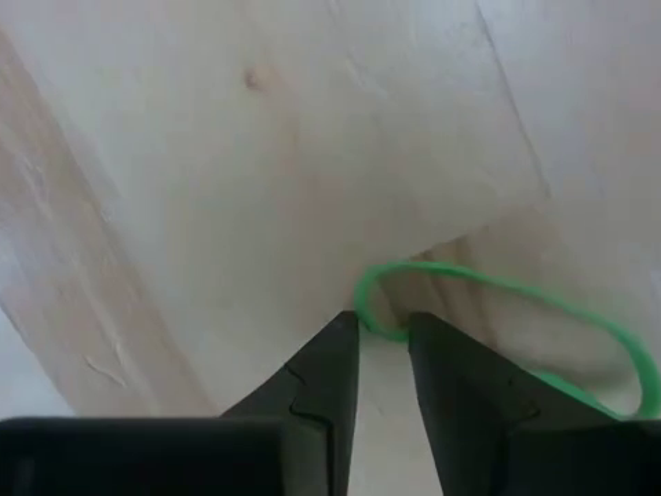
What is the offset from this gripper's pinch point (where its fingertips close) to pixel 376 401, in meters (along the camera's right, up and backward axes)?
(-0.003, -0.019, -0.004)

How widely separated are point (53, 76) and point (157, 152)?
0.027 metres

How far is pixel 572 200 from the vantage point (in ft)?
0.318

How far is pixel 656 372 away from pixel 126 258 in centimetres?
13.1

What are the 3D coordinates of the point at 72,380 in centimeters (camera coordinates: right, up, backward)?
(-6.6, -3.4, -11.7)

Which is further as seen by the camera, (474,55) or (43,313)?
(43,313)

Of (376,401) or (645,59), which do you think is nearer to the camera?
(645,59)

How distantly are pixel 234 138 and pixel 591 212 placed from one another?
0.264 feet

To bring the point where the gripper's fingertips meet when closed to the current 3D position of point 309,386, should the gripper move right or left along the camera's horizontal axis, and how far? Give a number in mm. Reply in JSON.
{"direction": "left", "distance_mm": 17}

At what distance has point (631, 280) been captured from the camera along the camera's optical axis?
3.96 inches

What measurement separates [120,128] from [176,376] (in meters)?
0.061

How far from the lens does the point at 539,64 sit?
9.1 cm

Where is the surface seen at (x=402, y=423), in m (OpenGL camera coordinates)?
(0.019, -0.045, -0.114)

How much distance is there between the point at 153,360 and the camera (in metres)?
0.114

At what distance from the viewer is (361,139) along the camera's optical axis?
97 millimetres

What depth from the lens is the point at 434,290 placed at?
4.10 inches

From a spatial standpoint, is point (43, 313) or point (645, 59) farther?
point (43, 313)

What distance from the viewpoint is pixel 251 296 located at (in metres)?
0.108

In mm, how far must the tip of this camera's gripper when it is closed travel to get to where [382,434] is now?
30

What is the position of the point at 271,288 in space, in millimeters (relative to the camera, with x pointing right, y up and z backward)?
(-14, -10, -107)

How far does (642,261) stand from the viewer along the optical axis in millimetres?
99

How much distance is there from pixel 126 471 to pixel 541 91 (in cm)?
9.7

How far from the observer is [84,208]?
0.105 meters

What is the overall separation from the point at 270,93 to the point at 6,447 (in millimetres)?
78

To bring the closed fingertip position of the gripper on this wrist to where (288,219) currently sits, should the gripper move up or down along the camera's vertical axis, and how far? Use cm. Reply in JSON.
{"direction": "up", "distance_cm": 2.6}
